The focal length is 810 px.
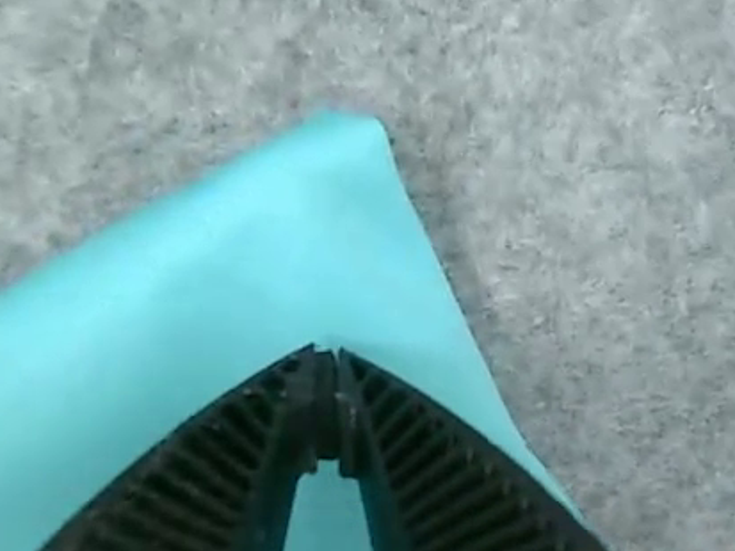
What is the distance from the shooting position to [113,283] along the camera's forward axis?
5.22 inches

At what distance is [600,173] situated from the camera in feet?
0.493

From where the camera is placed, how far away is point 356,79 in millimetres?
144

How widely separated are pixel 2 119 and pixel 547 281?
0.104 m

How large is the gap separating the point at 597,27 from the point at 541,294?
0.166 ft

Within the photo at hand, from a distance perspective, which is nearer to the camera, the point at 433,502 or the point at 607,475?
the point at 433,502

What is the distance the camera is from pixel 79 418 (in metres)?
0.136

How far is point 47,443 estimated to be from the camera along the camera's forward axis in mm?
136

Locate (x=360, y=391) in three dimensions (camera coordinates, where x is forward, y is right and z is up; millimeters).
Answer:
(121, -1, -17)

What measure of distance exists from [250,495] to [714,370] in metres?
0.107

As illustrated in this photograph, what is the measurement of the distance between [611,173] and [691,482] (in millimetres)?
71

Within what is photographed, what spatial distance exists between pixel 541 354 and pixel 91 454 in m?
0.086

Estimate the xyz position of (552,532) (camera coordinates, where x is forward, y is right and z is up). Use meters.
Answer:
(0.092, 0.021, -0.029)

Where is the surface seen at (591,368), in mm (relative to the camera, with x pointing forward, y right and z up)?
(163, 45, -19)

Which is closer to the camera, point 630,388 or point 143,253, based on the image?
point 143,253

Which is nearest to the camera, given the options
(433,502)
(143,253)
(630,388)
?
(433,502)

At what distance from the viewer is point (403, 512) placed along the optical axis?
0.097 meters

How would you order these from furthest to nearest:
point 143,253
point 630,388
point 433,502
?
point 630,388 → point 143,253 → point 433,502

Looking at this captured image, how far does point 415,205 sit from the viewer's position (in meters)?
0.151

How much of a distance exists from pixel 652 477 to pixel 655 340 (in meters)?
0.032

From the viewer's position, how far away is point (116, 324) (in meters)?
0.133

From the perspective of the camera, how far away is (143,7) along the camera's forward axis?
0.455 feet
